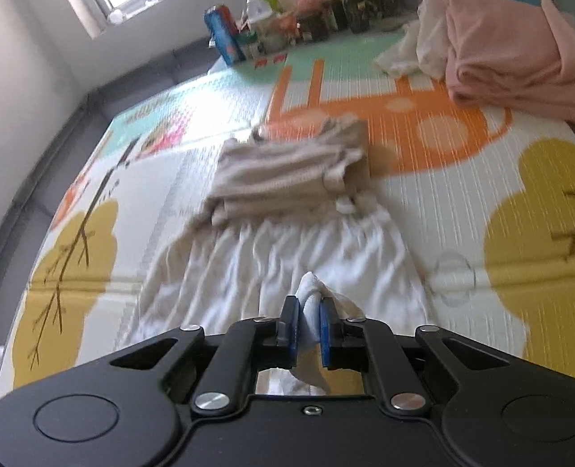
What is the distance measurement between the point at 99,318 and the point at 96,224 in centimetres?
21.7

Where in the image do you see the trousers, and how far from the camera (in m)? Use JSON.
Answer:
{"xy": [279, 269], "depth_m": 0.333}

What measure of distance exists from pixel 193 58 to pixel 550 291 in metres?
1.69

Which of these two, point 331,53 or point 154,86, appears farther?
point 154,86

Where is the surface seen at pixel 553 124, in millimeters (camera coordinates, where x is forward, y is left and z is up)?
(323, -349, 145)

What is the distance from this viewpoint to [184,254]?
0.39 meters

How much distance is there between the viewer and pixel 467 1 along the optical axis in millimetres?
381

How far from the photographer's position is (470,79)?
368mm

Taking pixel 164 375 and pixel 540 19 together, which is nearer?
pixel 164 375

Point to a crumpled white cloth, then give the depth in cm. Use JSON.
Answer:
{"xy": [409, 49], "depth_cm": 50.0}

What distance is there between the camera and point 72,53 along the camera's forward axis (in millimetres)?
1443

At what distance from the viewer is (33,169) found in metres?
1.33

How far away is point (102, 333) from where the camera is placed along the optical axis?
38.7 centimetres

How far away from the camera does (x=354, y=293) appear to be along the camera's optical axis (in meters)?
0.29

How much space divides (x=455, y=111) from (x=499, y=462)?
1.513ft

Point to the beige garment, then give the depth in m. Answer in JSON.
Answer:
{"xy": [288, 175], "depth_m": 0.375}

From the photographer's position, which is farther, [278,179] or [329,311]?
[278,179]

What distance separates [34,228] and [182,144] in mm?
1319

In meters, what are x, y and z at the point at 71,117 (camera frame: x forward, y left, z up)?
(1.553, 1.256, 0.652)

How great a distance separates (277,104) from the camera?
0.56 meters
